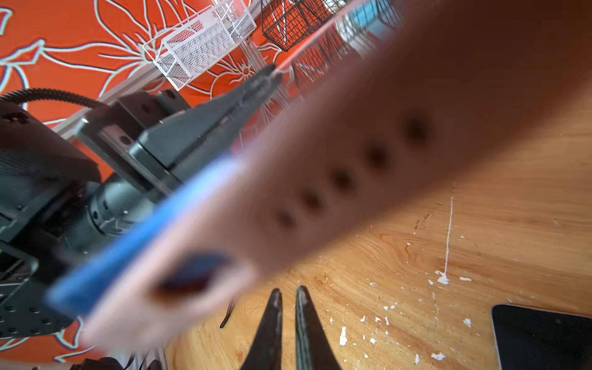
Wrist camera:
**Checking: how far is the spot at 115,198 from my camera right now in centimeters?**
16.0 cm

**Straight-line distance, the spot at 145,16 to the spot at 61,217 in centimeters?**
61.4 cm

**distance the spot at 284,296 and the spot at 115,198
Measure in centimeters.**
29.0 cm

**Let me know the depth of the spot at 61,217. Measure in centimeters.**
17.4 cm

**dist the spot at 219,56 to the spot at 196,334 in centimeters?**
64.5 cm

